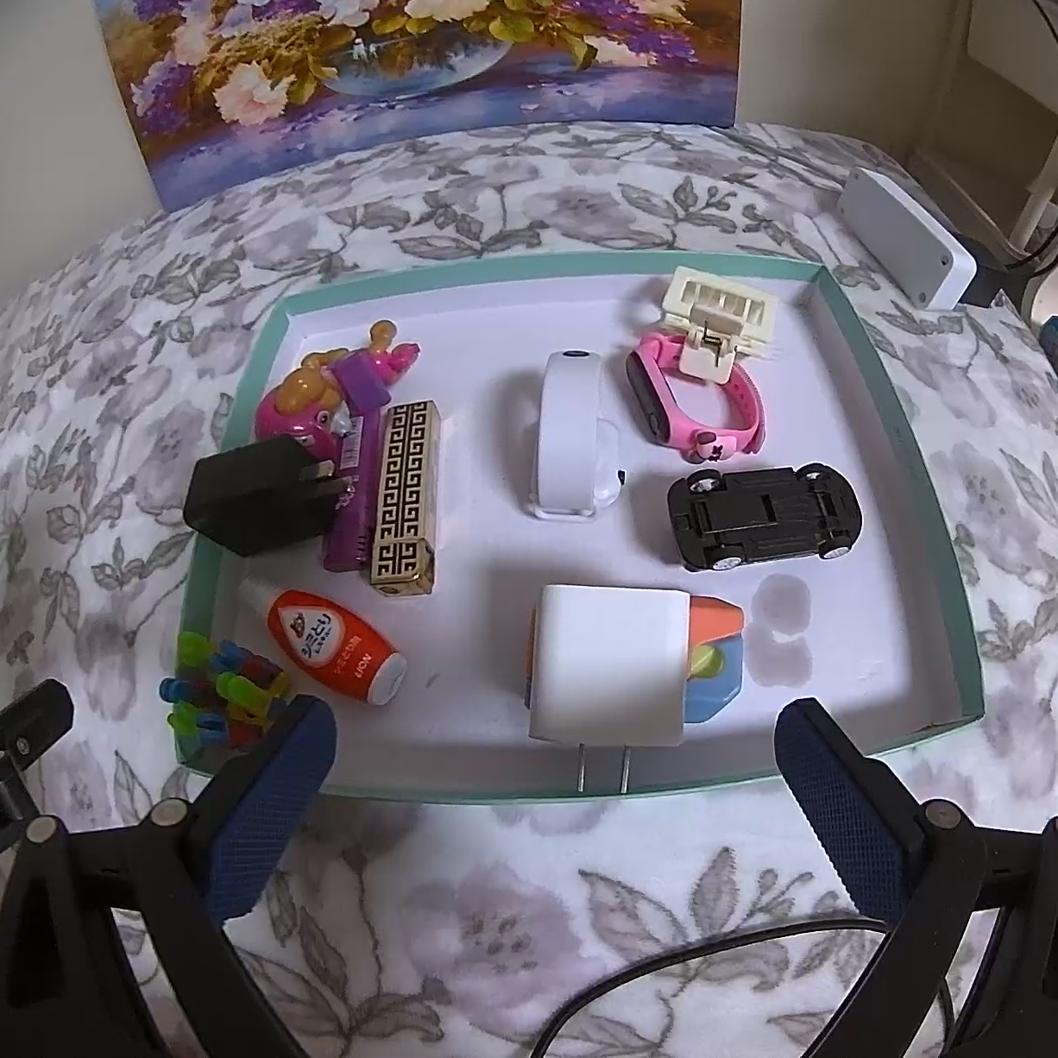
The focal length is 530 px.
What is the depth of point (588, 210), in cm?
29.1
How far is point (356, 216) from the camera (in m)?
0.295
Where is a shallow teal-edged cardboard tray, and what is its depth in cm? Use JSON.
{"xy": [886, 470], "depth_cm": 19.7}
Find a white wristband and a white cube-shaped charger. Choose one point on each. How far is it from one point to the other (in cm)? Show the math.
White wristband: at (570, 435), depth ≈ 16.7 cm
White cube-shaped charger: at (608, 662), depth ≈ 13.3 cm
Difference in the image plane ≈ 6.6 cm
Depth difference = 16.7 − 13.3 = 3.4 cm
Straight-line distance = √(difference in the image plane² + depth difference²) = √(6.6² + 3.4²) = 7.4 cm
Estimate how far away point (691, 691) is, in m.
0.155
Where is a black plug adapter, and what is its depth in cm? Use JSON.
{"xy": [256, 498], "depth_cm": 16.6}
